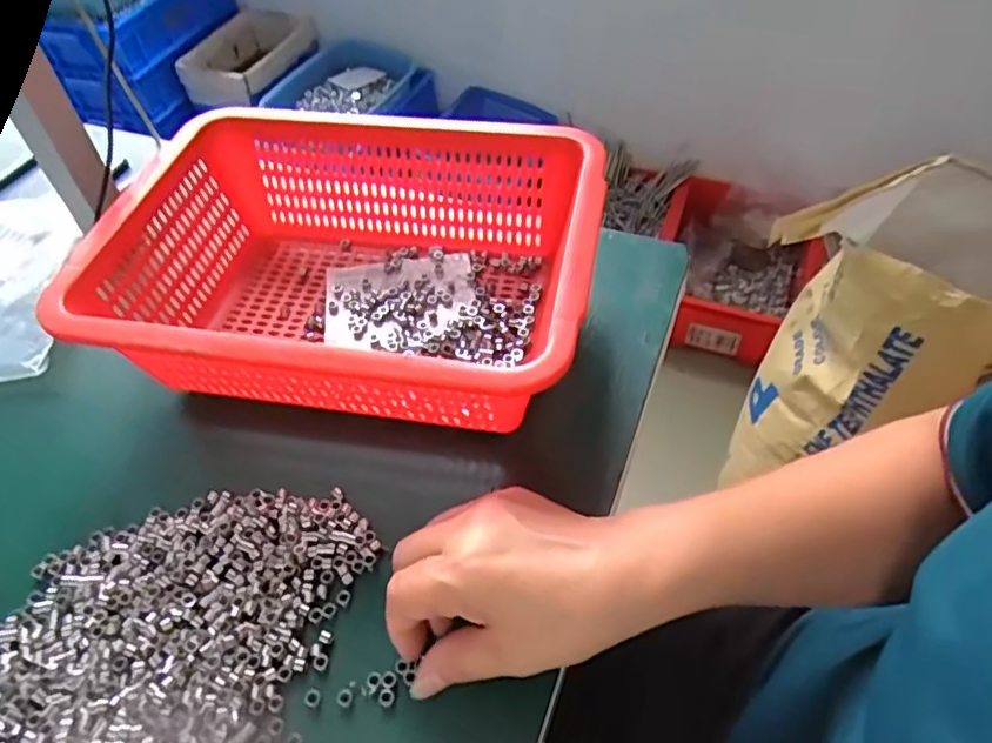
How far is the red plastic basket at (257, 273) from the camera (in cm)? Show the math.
Edge pixels: (68, 254), (583, 323)
Real span ≈ 34.0 cm
Span in pixels = sqrt((583 - 68)^2 + (323 - 254)^2) = 520 px
Focal length ≈ 690 px
Depth = focal length * real span / span in pixels = 690 * 34.0 / 520 = 45.1 cm
